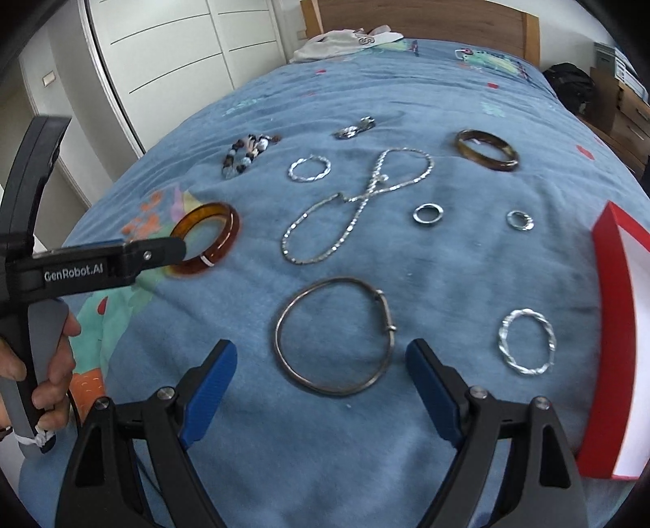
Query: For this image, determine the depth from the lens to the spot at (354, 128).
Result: 0.256 meters
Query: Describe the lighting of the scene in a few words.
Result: Soft, fairly even indoor light
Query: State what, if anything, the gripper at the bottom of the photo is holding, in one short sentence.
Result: The gripper is open and holding nothing.
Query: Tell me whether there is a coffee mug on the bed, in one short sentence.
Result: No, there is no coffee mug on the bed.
